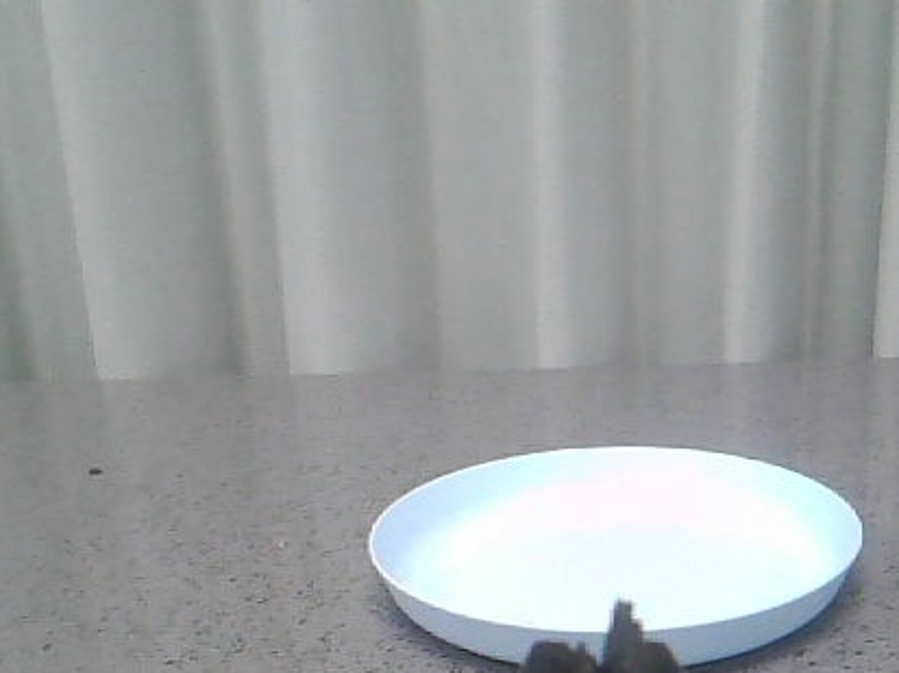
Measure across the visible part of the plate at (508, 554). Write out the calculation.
Real size ≈ 17.4 cm
Opposite edges: (370, 551), (854, 557)
Size in pixels = √((854 - 370)² + (557 - 551)²) = 484 px
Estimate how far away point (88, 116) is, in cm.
68.6
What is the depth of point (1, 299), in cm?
73.8
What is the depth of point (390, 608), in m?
0.39
